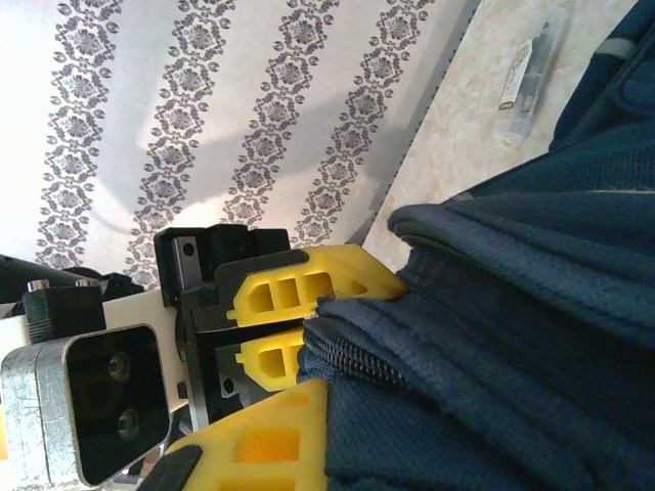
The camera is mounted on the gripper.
Q1. how far between point <7, 231> and point <527, 119>
[A] 41 cm [B] 22 cm [C] 76 cm [D] 139 cm
A1. [C] 76 cm

Q2. Now find how far point <47, 385> is from point <85, 406>. In cm, please. Roughly is fine.
A2. 1 cm

Q3. Figure out the depth difference between point <527, 119> and the closer point <243, 286>
[A] 13 cm [B] 36 cm [C] 18 cm [D] 26 cm
A3. [D] 26 cm

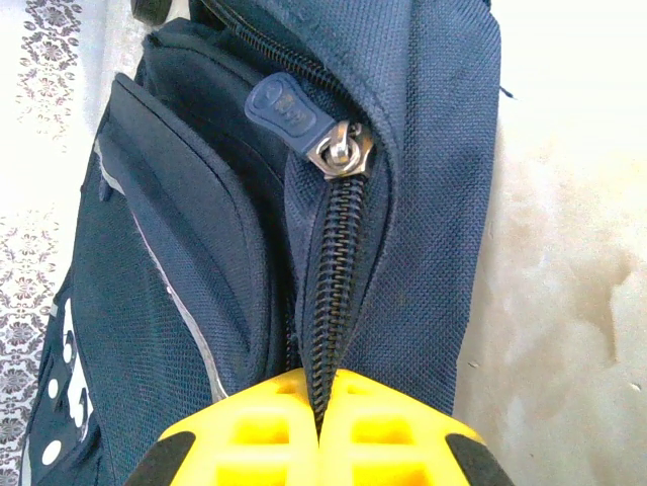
Q4. how far between point <220, 108> and point <330, 168>
[A] 3 cm [B] 4 cm [C] 7 cm [D] 11 cm
A4. [C] 7 cm

Q5. Now find how far point <288, 312> is from point <85, 65>.
[A] 37 cm [B] 20 cm [C] 70 cm [D] 131 cm
A5. [C] 70 cm

Q6. Figure out the depth difference between point <85, 65> and the closer point <330, 168>
[A] 95 cm [B] 54 cm
A6. [B] 54 cm

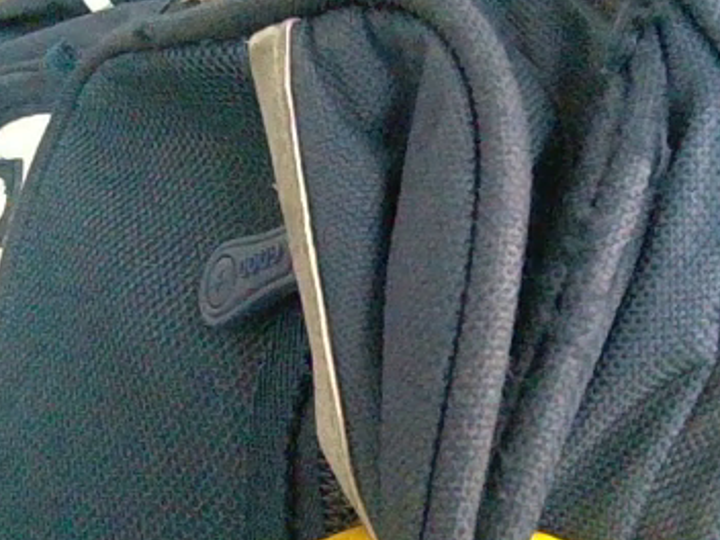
Q7. how far between point <183, 500> and point <99, 209>
[A] 11 cm [B] 6 cm [C] 22 cm
A7. [B] 6 cm

Q8. Now find how far point <152, 297> is from point <538, 11>.
[A] 14 cm [B] 8 cm [C] 24 cm
A8. [B] 8 cm

Q9. Figure out the depth difference between point <240, 219> and the closer point <538, 11>
[A] 2 cm [B] 4 cm
A9. [B] 4 cm

